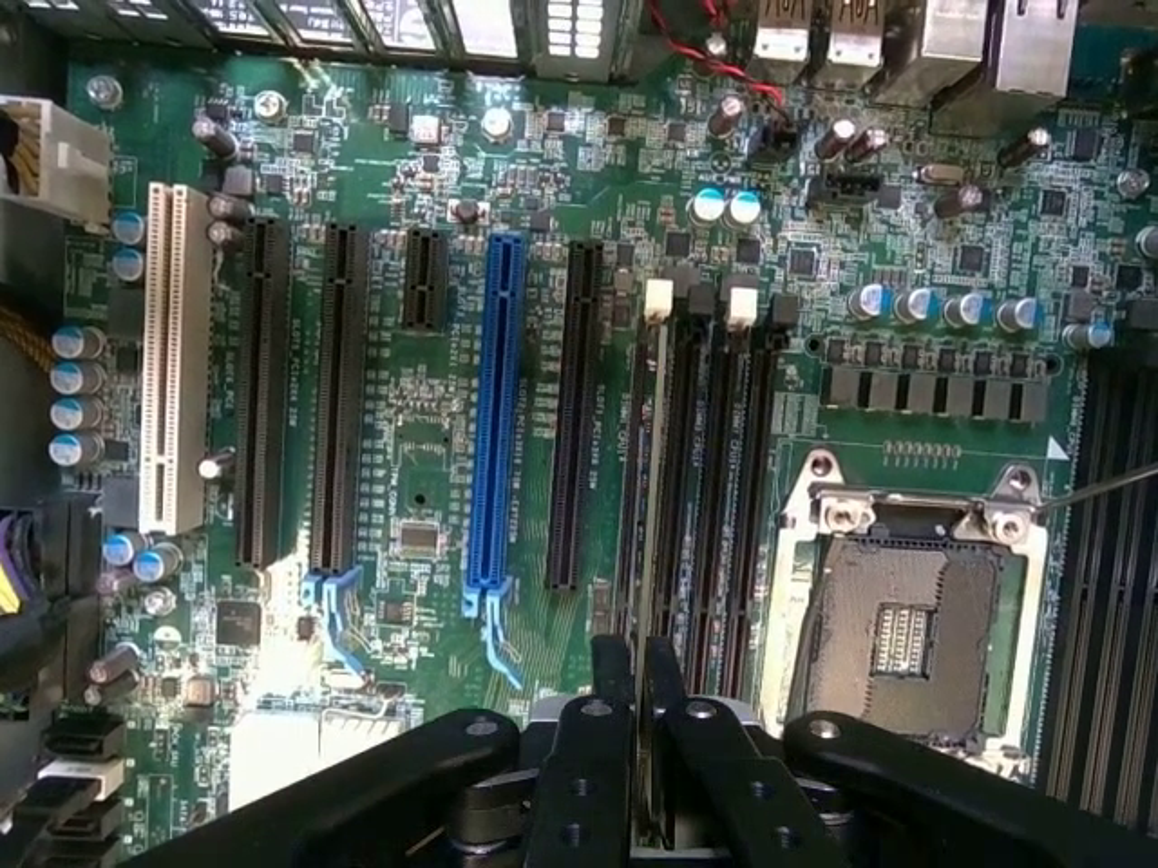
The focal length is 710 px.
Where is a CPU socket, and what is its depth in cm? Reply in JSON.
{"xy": [901, 632], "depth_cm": 19.6}
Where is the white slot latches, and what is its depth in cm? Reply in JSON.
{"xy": [655, 299], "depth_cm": 17.1}
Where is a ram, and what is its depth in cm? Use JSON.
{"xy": [648, 469], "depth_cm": 18.8}
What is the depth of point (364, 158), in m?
0.184
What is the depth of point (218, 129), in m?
0.173
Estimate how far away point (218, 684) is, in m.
0.194
